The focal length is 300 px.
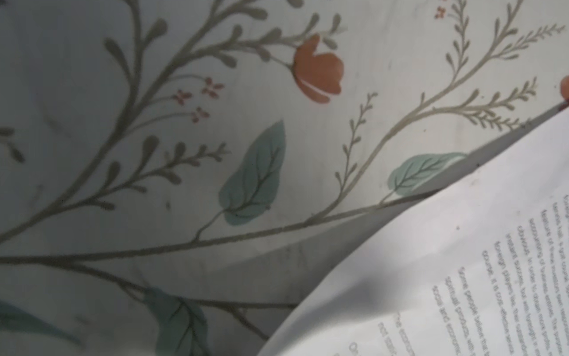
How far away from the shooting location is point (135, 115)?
0.288 ft

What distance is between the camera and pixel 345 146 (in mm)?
95

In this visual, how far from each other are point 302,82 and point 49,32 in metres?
0.06

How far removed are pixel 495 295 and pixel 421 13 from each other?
0.11 m

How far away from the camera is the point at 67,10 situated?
84mm

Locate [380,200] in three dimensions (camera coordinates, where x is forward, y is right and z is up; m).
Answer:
(0.098, 0.033, -0.007)

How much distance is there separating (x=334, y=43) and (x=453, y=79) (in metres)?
0.04

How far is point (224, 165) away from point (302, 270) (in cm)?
3.9

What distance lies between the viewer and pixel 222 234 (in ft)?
0.30

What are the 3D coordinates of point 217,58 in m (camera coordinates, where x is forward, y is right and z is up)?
(0.089, -0.017, 0.029)

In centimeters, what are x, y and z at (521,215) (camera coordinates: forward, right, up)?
(10.6, 9.7, -1.4)

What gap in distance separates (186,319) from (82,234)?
0.114 ft

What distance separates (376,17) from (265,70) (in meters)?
0.04

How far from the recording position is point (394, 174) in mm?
98

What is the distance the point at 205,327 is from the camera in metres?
0.10

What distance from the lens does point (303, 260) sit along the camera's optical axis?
0.10 meters

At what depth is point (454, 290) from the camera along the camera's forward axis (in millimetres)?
105

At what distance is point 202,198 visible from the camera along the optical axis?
9.1 cm
